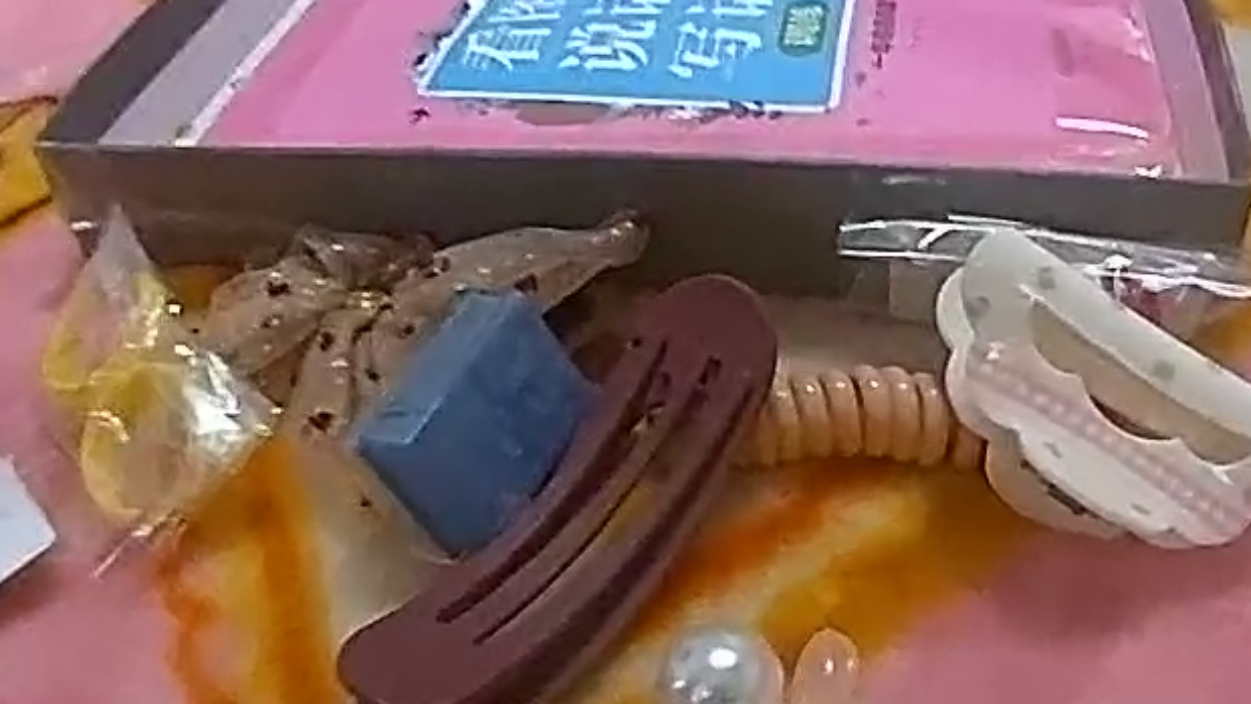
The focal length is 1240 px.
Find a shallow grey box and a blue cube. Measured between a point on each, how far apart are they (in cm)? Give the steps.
Shallow grey box: at (628, 182), depth: about 26.2 cm
Blue cube: at (475, 412), depth: about 22.4 cm
Offset across the image: about 5.8 cm
Depth offset = 26.2 - 22.4 = 3.8 cm
Distance = sqrt(offset across the image^2 + depth offset^2) = sqrt(5.8^2 + 3.8^2) = 6.9 cm
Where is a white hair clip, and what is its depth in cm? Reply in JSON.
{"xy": [1112, 400], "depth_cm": 20.6}
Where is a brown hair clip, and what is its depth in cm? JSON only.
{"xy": [567, 505], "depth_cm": 22.7}
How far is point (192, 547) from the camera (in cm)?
24.7
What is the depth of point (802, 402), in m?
0.235
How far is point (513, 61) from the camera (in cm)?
35.9
